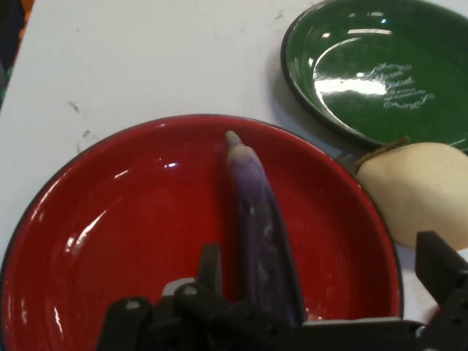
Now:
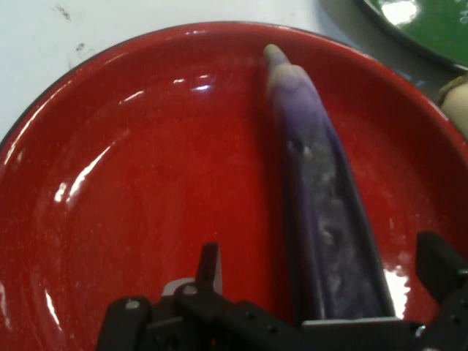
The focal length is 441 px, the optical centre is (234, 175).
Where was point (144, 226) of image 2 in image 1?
[131, 270]
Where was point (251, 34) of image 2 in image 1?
[214, 123]
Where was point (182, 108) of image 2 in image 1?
[163, 179]
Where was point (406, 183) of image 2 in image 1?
[332, 234]
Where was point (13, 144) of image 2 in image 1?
[35, 209]
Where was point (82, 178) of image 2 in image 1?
[85, 234]
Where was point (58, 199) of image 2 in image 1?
[66, 250]
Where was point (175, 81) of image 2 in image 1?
[158, 160]
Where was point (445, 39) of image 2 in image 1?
[370, 121]
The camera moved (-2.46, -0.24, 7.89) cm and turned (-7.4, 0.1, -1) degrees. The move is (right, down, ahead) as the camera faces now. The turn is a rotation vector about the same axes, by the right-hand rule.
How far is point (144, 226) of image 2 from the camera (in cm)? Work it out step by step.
In image 1: (131, 270)
Lens distortion: small
Corrected for the turn = (131, 270) rotated by (7.4, -0.1, 1) degrees = (131, 210)
Parallax in y = 210 − 226 = -16 px
Pixels from centre = 210 − 175 = 35 px
Depth = (focal length × move down − pixels from centre × move ahead) ÷ parallax = (441 × (-0.24) − 35 × 7.89) ÷ (-16) = (-105.84 − 276.15) ÷ (-16) = -381.99 ÷ (-16) = 23.9 cm
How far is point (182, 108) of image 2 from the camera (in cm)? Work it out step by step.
In image 1: (163, 179)
Lens distortion: small
Corrected for the turn = (163, 179) rotated by (7.4, -0.1, 1) degrees = (162, 121)
Parallax in x = 162 − 182 = -20 px
Pixels from centre = 162 − 234 = -72 px
Depth = (focal length × move right − pixels from centre × move ahead) ÷ parallax = (441 × (-2.46) − (-72) × 7.89) ÷ (-20) = (-1084.86 − (-568.08)) ÷ (-20) = -516.78 ÷ (-20) = 25.8 cm
